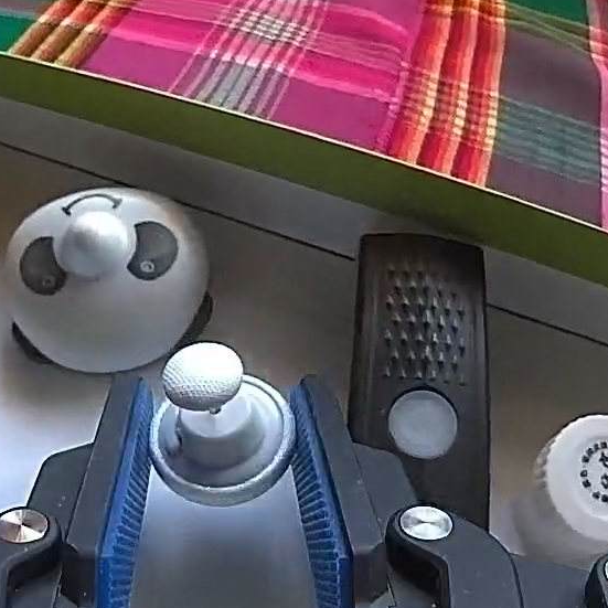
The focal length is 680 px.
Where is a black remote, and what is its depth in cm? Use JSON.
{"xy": [420, 347], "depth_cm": 12.1}
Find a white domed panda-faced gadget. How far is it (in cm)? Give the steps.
Position in the image: (106, 277)
Edges: (6, 292), (209, 269)
Size in the image = sqrt((209 - 6)^2 + (292 - 269)^2) = 204 px
True size ≈ 4.4 cm
Depth = focal length * true size / size in the image = 680 * 4.4 / 204 = 14.7 cm
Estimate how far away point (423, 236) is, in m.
0.136
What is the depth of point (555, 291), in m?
0.136
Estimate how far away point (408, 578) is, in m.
0.073
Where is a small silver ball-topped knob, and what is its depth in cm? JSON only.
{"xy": [216, 424], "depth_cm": 10.4}
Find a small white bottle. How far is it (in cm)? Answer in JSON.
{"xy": [595, 479], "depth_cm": 10.6}
